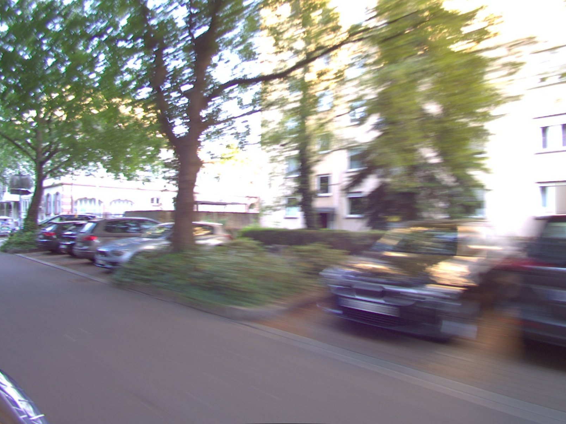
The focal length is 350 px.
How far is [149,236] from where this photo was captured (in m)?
10.9

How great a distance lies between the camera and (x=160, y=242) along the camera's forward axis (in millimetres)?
10437

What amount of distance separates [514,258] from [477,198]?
10.4 metres

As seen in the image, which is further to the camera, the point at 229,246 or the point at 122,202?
the point at 122,202

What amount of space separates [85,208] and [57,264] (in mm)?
24720

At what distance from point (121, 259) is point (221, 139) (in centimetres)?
509

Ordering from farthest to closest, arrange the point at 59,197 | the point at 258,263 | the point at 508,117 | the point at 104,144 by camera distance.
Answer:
1. the point at 59,197
2. the point at 104,144
3. the point at 258,263
4. the point at 508,117

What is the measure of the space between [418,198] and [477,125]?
7.88 m

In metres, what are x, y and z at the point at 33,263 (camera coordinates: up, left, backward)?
(-1.80, 9.03, -12.92)

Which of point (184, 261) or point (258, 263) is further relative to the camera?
point (258, 263)

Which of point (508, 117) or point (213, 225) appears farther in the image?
point (213, 225)

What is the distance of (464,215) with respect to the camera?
12963 mm

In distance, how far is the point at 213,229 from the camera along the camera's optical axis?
39.5ft

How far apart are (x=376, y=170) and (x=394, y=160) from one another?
1.64 m

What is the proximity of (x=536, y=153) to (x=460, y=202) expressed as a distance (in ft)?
16.3

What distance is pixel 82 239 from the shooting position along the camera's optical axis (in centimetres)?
1184

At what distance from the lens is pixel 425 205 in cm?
1209

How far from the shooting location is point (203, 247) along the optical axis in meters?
8.83

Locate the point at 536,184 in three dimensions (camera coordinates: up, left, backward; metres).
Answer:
(1.16, -11.04, -15.18)

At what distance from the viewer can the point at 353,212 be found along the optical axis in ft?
71.0

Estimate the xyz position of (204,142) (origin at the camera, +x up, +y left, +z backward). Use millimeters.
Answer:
(1659, 1918, -8650)

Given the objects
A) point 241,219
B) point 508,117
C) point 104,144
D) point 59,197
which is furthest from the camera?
point 59,197

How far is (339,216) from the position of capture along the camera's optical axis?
865 inches
